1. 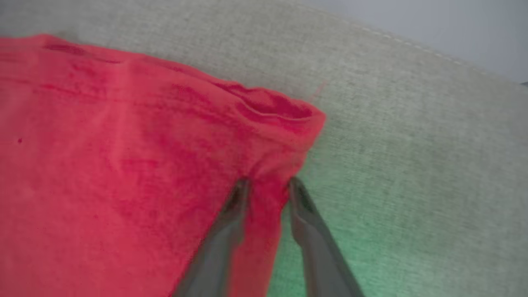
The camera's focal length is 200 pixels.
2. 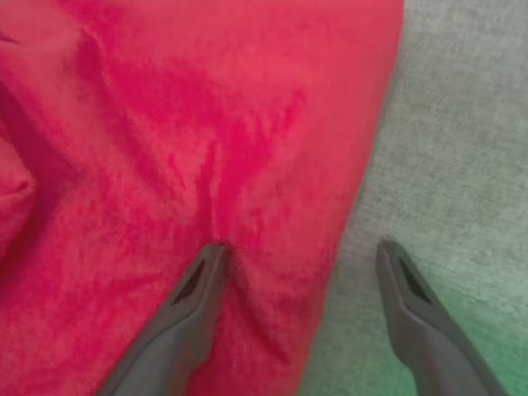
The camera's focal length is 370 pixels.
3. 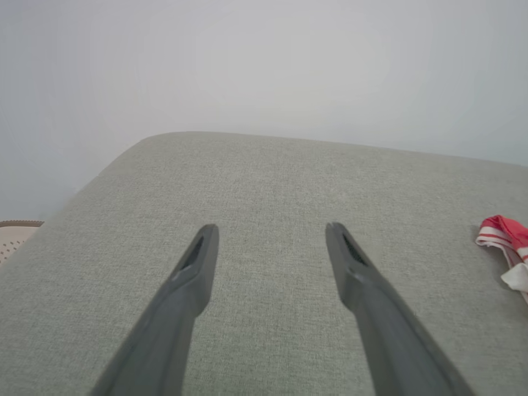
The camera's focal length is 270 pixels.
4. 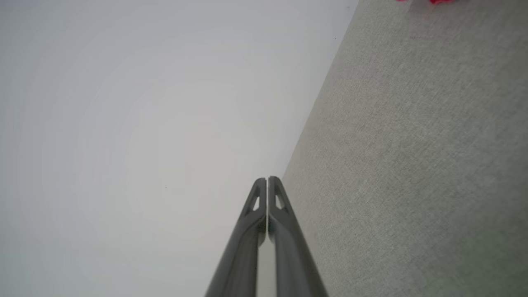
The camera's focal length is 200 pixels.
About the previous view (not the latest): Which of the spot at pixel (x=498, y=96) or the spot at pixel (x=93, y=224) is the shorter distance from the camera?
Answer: the spot at pixel (x=93, y=224)
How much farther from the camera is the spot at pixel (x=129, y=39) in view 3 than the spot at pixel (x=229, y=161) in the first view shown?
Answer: 16.0 inches
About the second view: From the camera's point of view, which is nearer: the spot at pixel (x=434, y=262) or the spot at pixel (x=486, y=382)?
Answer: the spot at pixel (x=486, y=382)
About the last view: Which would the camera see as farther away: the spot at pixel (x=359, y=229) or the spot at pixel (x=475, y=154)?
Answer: the spot at pixel (x=359, y=229)
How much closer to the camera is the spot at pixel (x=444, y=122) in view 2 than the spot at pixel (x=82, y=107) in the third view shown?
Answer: 18.8 inches
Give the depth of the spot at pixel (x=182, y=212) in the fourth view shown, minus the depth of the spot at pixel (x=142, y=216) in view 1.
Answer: 21.3 inches
